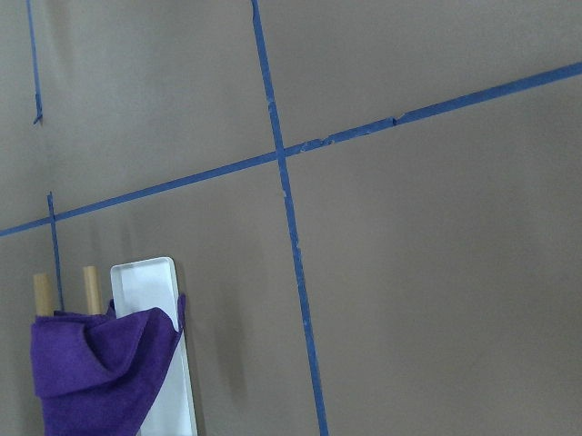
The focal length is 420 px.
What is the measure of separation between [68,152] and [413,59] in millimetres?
510

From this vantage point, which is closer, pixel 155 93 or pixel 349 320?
pixel 349 320

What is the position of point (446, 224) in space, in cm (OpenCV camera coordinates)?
(14.4, 0.8, 39.1)

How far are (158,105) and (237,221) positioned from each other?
0.20 m

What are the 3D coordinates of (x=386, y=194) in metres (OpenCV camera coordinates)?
(0.093, -0.022, 0.417)

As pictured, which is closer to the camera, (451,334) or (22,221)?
(451,334)

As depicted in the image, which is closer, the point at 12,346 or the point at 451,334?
the point at 451,334

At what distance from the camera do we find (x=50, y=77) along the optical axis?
2.146ft

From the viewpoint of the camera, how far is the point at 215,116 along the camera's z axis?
0.51 m

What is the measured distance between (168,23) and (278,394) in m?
0.48

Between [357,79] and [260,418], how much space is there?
1.275 ft

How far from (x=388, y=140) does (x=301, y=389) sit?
11.03 inches

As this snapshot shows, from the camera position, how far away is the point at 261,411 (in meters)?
0.48

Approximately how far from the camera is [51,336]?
1.442 ft

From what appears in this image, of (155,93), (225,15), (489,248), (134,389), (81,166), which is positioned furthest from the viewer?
(81,166)

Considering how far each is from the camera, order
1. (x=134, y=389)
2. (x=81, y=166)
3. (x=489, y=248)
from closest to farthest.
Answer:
(x=489, y=248) < (x=134, y=389) < (x=81, y=166)

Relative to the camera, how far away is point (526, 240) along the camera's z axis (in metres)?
0.36

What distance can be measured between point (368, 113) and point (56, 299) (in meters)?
0.54

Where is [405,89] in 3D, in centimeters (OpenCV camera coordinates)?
(11.0, -12.4, 40.9)

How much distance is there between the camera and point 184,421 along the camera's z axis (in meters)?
0.53

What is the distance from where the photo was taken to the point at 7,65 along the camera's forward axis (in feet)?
2.32

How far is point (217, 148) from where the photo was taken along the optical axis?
1.673ft

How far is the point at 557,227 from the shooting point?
1.152 feet
